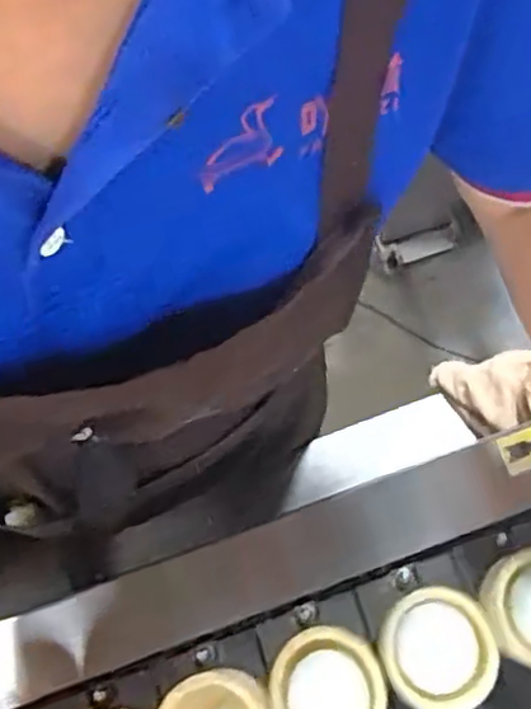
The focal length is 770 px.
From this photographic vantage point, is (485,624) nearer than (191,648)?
Yes

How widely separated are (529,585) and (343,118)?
281 mm

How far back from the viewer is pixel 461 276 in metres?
1.539

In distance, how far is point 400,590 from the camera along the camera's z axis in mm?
476

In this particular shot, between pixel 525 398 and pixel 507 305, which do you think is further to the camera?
pixel 507 305

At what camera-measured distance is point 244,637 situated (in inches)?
18.75

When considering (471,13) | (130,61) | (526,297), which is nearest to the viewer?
(130,61)

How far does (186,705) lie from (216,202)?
11.48 inches

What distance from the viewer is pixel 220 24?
17.7 centimetres

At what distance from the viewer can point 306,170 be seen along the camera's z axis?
26.6 centimetres

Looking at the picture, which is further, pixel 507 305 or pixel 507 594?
pixel 507 305

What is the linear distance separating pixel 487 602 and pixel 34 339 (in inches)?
11.38

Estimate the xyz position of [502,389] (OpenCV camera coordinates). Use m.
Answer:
(0.232, 0.033, 0.752)

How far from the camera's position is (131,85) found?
7.44 inches

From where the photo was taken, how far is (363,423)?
79.7 cm

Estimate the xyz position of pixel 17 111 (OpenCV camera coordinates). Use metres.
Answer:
(-0.065, -0.064, 0.200)

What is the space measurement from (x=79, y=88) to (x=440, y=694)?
1.153 feet

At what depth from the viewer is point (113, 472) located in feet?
1.400

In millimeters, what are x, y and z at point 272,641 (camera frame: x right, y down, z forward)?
(4, 169, 472)

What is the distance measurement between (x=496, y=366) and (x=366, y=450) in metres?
0.158

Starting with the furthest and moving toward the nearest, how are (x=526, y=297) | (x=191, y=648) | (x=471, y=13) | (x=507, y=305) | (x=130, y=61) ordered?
1. (x=507, y=305)
2. (x=191, y=648)
3. (x=526, y=297)
4. (x=471, y=13)
5. (x=130, y=61)

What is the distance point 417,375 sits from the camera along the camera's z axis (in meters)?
1.464

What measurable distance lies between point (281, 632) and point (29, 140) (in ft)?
1.164
